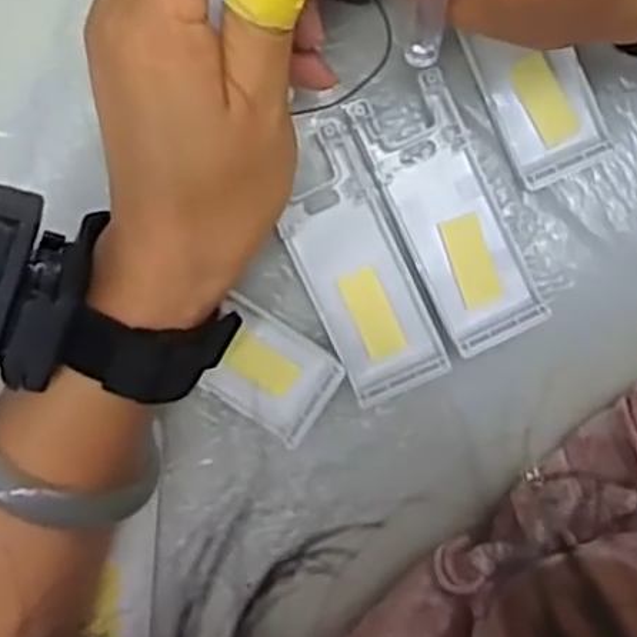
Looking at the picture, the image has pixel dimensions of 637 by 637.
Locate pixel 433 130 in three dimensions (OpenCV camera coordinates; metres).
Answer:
(0.044, -0.073, 0.350)

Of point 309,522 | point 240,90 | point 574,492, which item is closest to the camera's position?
point 240,90

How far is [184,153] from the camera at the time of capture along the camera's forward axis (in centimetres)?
25.3

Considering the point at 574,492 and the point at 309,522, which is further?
the point at 309,522

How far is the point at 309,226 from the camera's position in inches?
14.02

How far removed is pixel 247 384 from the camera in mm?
366

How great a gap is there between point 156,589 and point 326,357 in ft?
0.38

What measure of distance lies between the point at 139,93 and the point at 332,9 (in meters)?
0.12

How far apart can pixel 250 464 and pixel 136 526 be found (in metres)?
0.05

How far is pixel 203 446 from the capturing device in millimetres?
378

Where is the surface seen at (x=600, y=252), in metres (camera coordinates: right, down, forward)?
(0.113, -0.027, 0.363)

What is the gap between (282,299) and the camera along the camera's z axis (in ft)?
1.19

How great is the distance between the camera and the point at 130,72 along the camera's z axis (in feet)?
0.81

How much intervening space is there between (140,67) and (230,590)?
0.731 ft

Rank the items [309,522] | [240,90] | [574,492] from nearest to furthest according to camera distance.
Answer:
[240,90] < [574,492] < [309,522]

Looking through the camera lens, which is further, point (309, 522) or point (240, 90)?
point (309, 522)

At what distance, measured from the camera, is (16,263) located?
0.844 feet

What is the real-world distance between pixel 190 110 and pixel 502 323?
0.16m

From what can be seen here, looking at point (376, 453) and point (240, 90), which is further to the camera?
point (376, 453)

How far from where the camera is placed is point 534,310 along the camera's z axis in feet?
1.15

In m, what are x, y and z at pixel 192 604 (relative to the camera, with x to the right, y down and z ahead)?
(-0.051, 0.115, 0.381)

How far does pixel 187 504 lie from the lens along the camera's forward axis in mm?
380

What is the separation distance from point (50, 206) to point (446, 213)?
15.3cm
